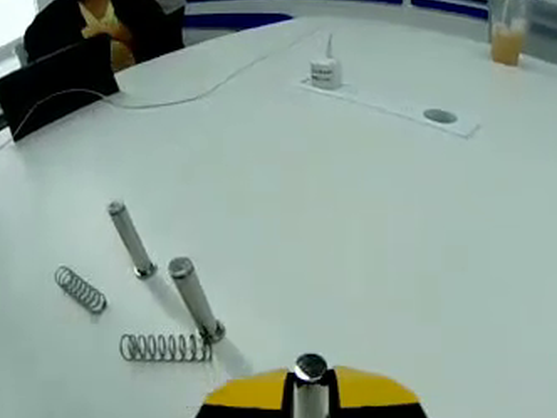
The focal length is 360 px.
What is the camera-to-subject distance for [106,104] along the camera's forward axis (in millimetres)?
548

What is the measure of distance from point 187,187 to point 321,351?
0.646 feet

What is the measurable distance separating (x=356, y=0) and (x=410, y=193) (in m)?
2.382

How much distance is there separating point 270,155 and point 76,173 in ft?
0.755

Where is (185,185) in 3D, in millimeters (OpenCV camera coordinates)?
(-85, -21, 315)

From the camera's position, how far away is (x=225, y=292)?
214 mm

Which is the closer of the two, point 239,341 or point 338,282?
point 239,341

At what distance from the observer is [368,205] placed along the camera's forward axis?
267 mm

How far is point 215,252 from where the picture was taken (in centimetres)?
24.4

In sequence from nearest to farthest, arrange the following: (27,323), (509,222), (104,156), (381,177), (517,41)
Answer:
(27,323)
(509,222)
(381,177)
(104,156)
(517,41)

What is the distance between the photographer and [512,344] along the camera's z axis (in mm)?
156

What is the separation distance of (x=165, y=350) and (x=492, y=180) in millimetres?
294

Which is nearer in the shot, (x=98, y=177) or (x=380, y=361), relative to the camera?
(x=380, y=361)

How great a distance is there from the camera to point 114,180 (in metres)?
0.338

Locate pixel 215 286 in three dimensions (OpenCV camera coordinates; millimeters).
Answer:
(-41, 49, 220)

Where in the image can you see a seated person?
[96, 26]

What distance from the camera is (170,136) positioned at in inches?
15.80

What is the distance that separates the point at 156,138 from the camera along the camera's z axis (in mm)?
405
